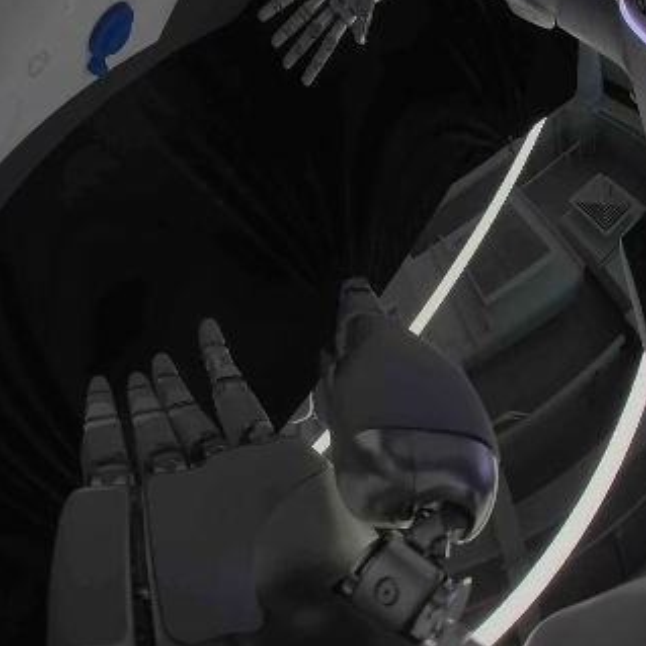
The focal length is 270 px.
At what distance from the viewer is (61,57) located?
0.123 meters

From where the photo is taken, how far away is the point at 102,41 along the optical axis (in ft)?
0.499

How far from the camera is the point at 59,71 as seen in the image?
13.3 centimetres

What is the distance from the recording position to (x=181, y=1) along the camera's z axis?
0.244m

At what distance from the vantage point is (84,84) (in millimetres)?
186

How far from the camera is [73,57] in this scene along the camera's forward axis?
13.9cm
